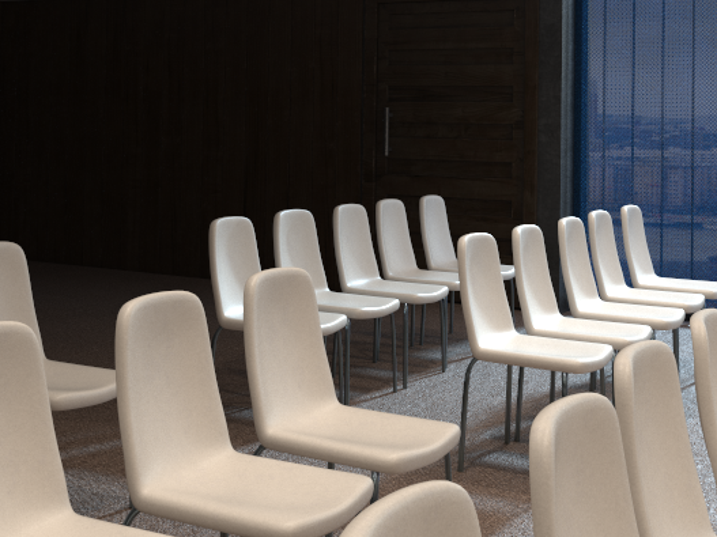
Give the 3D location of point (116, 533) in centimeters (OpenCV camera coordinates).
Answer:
(-51, 55, 257)

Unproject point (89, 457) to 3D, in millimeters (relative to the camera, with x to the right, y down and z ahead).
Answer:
(-1067, 742, 4796)

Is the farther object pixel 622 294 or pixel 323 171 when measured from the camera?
pixel 323 171

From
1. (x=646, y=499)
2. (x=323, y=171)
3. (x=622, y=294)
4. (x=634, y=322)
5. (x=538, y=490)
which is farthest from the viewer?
(x=323, y=171)

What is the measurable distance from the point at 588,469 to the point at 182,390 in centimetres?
132

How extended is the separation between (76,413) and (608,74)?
495 cm

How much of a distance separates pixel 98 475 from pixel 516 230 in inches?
81.7

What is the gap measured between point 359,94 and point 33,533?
23.4 feet

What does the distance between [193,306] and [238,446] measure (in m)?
2.02

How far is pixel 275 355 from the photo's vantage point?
142 inches

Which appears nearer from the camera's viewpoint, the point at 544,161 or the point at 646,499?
the point at 646,499

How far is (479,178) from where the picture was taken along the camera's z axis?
9.06 m

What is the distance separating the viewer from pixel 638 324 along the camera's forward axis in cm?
573

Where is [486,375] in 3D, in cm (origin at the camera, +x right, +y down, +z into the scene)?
(68, 56, 667)

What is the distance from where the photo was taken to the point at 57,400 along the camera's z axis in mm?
3738

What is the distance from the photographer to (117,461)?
4760 mm

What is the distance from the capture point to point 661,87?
28.2 ft

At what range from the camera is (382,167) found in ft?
30.8

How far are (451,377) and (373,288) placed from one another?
2.02 ft

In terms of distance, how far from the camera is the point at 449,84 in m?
9.09

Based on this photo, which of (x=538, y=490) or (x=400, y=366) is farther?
(x=400, y=366)

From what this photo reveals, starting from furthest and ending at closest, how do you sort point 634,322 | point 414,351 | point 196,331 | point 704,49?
point 704,49 → point 414,351 → point 634,322 → point 196,331

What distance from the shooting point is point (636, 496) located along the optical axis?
2.37 meters
